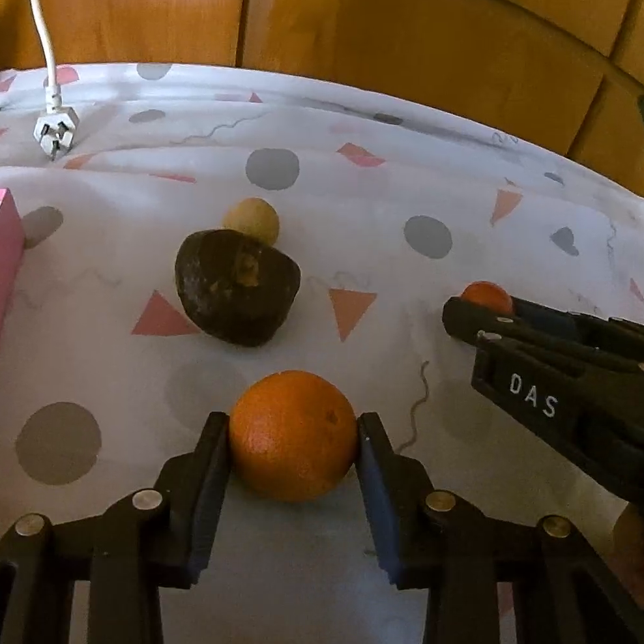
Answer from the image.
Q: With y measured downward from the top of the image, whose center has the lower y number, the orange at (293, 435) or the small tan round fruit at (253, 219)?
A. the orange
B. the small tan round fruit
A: B
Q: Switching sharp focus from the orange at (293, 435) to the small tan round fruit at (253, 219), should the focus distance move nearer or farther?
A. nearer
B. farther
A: B
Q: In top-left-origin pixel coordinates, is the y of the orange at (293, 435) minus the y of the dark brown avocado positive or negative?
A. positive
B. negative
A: A
